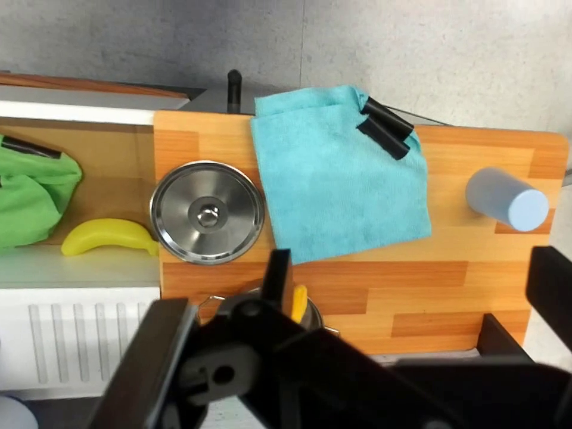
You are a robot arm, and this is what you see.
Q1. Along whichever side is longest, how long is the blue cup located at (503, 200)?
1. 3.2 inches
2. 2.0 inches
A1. 1

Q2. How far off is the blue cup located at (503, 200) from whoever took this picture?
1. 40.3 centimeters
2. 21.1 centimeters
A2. 1

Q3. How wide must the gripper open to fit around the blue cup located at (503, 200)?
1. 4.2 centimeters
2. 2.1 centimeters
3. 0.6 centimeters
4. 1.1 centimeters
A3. 1

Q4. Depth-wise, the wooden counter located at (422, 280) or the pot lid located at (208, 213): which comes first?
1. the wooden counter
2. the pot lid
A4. 2

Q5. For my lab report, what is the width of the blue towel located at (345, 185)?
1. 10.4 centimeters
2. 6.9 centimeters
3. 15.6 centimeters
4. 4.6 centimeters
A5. 3

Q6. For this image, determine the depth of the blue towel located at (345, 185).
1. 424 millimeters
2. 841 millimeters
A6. 1

